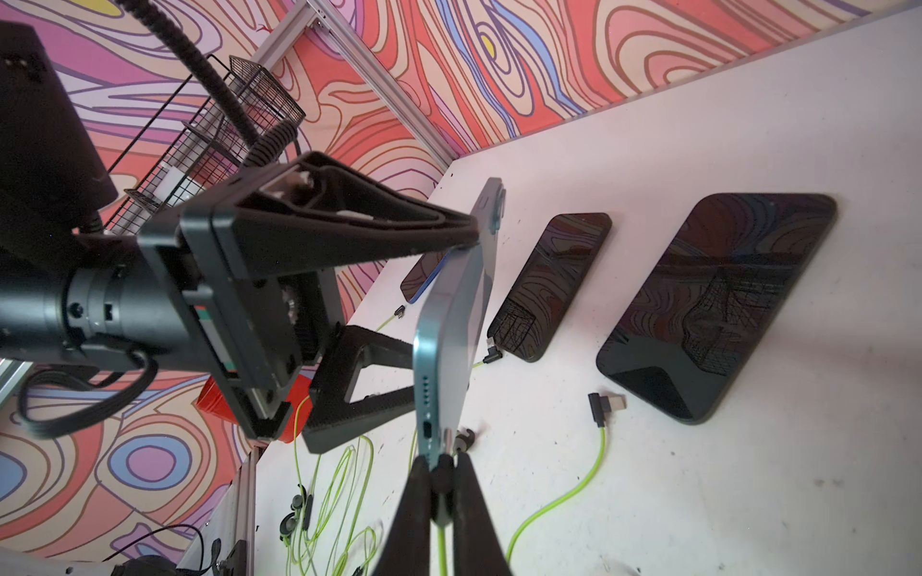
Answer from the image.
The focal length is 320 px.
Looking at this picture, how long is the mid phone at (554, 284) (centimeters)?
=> 15.1cm
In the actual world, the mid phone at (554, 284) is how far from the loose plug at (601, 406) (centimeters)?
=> 11.8cm
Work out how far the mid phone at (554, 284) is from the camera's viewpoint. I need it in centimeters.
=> 30.5cm
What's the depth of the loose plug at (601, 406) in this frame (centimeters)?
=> 21.6cm
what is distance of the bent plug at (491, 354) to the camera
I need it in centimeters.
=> 31.5cm
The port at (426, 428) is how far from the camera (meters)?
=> 0.093m
